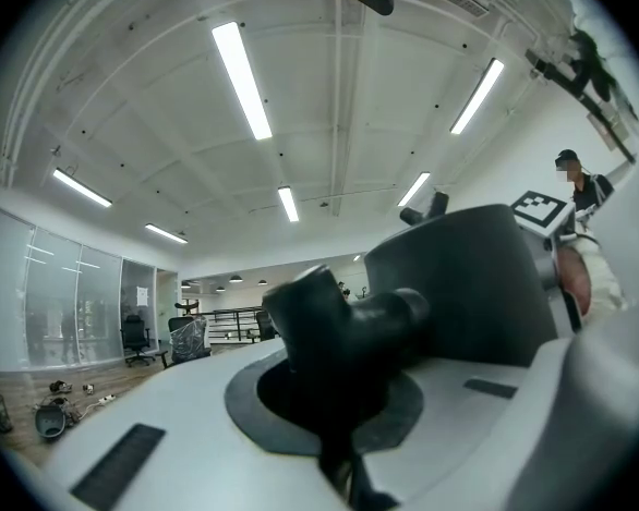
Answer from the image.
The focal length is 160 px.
If I'm looking through this camera, how far away is pixel [243, 153] in feet? Format: JSON

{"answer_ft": 8.4}

If I'm looking through this camera, how far away is pixel [261, 255] in feet? Format: JSON

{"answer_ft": 15.2}

If I'm looking through this camera, how far away is pixel [242, 231] in feet? Format: JSON

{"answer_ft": 15.6}

If I'm looking through this camera, how far away is pixel [353, 223] in feet? Format: JSON

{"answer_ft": 15.8}

If I'm looking through this camera, how far away is pixel [194, 263] in feet? Format: JSON

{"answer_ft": 15.1}

If I'm looking through this camera, how far away is pixel [239, 269] in feet? Format: JSON

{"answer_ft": 15.0}

What's the z-distance of pixel [273, 259] from the camera in feet? Format: JSON

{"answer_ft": 15.2}

Compute the norm of the vector from pixel [239, 269] to pixel [194, 263]. Give it in feet. Format: JSON

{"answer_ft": 5.7}

